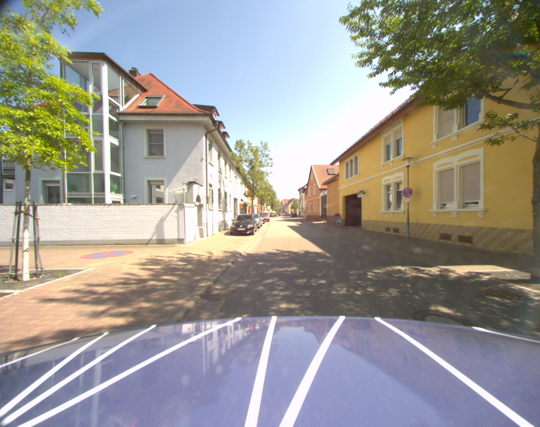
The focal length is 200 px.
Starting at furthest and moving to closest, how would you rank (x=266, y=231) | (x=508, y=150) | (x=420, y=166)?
(x=266, y=231)
(x=420, y=166)
(x=508, y=150)

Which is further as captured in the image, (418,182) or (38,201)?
(38,201)

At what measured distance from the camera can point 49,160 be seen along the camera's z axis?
15.0 feet

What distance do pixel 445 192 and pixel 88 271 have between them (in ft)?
46.3

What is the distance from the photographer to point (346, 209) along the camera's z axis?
21737 mm

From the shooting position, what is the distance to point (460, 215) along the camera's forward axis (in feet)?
27.4

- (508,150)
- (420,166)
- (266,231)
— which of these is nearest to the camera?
(508,150)

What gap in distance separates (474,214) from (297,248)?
7.14 meters

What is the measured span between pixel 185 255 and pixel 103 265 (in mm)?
2411

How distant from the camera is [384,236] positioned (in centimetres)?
1220

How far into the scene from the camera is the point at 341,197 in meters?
22.1

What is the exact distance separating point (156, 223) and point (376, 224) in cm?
1438

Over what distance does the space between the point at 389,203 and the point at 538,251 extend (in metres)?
10.3

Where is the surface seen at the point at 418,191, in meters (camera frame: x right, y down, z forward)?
(8.05, -1.17, 10.68)

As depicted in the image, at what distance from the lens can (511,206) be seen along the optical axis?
6554 millimetres

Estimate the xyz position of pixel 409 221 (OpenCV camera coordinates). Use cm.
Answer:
(799, 49, 1128)

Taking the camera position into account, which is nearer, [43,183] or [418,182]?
[418,182]

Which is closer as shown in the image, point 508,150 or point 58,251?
point 508,150

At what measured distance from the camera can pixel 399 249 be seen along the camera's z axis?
825 cm

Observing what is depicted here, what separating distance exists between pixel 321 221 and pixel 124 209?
24390mm

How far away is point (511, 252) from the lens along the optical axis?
21.5ft

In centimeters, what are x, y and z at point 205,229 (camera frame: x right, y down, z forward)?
(-398, 99, 1251)

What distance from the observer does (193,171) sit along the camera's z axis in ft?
40.5
